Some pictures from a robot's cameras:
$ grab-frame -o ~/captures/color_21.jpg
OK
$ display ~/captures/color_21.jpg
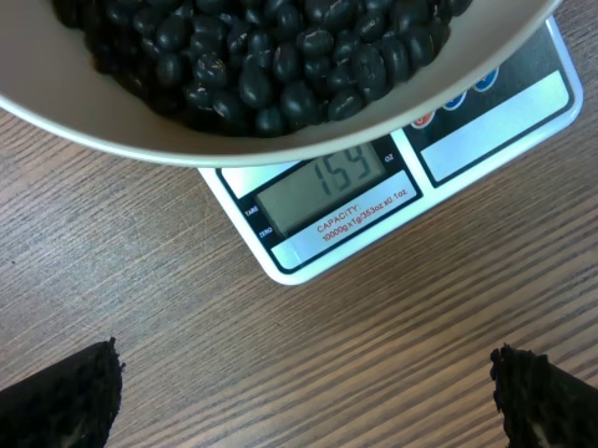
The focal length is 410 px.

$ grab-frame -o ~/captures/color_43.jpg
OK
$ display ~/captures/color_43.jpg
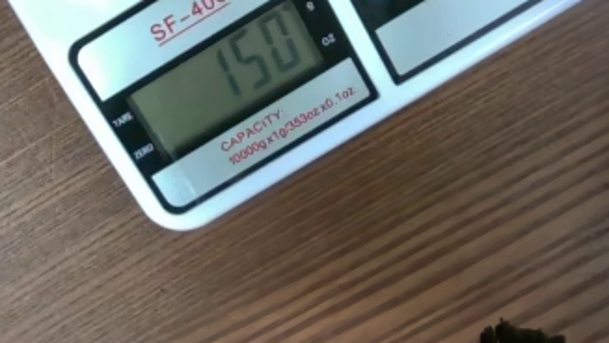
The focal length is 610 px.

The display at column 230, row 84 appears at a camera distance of 163 mm.
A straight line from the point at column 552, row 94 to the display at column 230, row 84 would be 101 mm long.
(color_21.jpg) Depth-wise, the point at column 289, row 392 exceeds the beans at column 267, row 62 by 54 mm.
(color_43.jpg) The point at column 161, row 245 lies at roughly 186 mm from the camera.
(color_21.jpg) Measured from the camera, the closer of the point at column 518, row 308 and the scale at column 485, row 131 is the scale at column 485, row 131.
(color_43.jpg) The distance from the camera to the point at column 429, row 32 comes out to 170 mm.
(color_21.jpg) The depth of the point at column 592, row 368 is 188 mm.
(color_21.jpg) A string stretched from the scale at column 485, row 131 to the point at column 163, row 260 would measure 152 mm.
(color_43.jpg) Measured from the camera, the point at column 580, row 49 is 195 mm away.
